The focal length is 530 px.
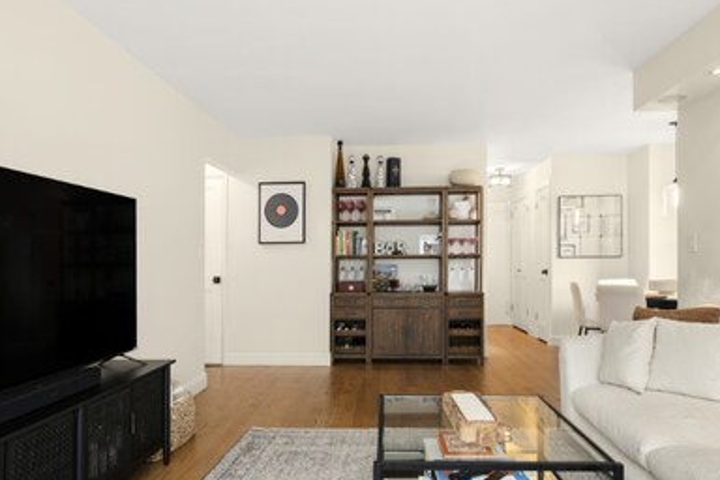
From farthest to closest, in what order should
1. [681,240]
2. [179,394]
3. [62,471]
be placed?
[681,240], [179,394], [62,471]

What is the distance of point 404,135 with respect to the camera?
5757 mm

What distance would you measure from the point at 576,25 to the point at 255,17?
182 cm

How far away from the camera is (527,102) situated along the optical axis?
4.65 m

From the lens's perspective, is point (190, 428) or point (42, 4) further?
point (190, 428)

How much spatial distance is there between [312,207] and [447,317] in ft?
6.10

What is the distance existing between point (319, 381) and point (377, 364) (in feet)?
3.27

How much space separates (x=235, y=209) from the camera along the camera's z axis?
577 centimetres

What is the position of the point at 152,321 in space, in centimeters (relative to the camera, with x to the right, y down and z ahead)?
(-140, 56, 357)

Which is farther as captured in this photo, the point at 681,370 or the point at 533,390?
the point at 533,390

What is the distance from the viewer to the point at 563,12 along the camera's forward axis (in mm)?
2967

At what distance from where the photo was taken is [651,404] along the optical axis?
2.39m

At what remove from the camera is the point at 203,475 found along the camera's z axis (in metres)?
2.67

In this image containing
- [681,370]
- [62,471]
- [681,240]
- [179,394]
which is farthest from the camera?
[681,240]

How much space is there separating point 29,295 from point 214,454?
144 cm

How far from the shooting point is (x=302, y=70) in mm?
3845

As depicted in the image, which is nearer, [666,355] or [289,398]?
[666,355]

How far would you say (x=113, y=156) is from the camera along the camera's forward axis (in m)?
3.15

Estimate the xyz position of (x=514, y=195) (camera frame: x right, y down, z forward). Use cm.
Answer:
(253, -70, 879)

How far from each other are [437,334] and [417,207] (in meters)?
1.50

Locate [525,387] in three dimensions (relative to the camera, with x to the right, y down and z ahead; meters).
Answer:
(1.45, 1.29, 4.60)

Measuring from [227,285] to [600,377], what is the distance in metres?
3.97

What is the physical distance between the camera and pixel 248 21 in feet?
10.1
